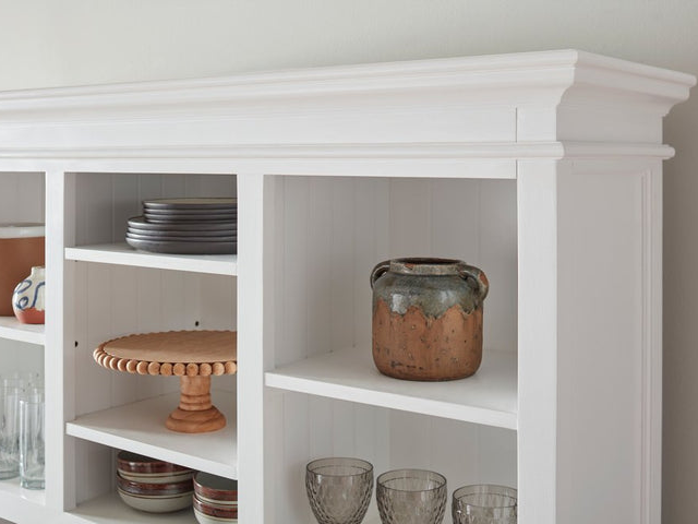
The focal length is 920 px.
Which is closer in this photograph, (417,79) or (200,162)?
(417,79)

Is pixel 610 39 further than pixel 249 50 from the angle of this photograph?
No

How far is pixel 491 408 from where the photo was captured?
114cm

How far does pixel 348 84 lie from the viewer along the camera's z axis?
1137mm

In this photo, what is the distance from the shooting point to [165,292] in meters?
1.80

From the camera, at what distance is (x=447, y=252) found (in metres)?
1.56

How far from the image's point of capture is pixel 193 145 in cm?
135

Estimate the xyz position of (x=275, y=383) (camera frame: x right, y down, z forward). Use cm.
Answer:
(-11, 17, 132)

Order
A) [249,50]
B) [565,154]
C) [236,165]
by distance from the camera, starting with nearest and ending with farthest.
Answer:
[565,154] → [236,165] → [249,50]

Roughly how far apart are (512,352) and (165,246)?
0.58 m

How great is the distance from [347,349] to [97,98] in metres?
0.55

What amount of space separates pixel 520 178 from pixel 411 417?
664 mm

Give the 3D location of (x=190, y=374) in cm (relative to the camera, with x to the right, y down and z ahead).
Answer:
(-25, 18, 146)

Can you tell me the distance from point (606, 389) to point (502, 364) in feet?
0.75

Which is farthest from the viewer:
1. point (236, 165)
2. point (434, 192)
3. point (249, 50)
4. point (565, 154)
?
point (249, 50)

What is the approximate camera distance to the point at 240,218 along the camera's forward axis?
52.4 inches

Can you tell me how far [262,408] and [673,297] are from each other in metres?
0.64

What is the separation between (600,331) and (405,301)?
26 centimetres

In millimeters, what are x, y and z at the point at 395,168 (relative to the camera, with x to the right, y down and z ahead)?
(58, -117, 1163)

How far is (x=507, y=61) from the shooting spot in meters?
1.01

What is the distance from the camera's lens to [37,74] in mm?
2222

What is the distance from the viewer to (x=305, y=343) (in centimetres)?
141
